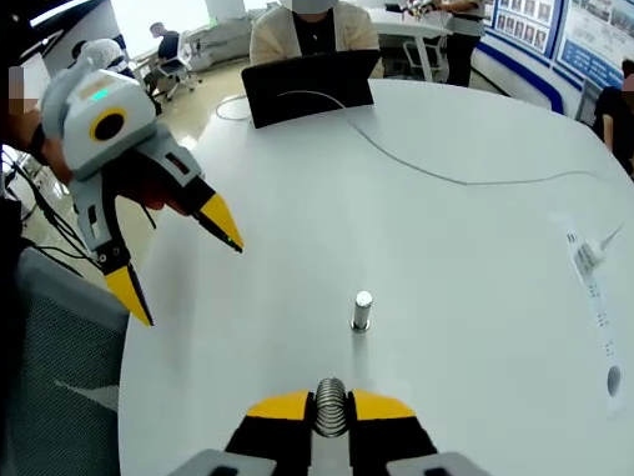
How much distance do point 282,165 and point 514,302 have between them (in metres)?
0.339

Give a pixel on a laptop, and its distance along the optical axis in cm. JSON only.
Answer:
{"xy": [310, 84], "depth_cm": 40.3}

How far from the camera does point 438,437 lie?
152 mm

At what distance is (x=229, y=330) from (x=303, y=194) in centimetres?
18.2

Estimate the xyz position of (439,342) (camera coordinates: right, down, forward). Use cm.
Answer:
(10.9, 9.1, 20.1)

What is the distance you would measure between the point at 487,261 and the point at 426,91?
0.442m

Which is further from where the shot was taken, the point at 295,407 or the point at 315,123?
the point at 315,123

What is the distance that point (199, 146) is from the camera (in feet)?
1.434

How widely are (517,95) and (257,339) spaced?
10.439ft

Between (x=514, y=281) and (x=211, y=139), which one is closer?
(x=514, y=281)

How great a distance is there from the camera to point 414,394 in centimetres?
17.9

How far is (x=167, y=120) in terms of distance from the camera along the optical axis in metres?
2.439

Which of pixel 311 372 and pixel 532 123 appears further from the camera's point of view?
pixel 532 123

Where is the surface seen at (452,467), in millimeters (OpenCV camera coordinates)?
(33, 56, 40)

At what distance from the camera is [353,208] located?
0.301 meters

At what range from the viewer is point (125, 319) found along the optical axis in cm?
25.1

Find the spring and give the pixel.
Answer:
(330, 406)

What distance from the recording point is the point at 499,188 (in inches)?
11.97

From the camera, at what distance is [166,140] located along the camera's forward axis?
0.181 m
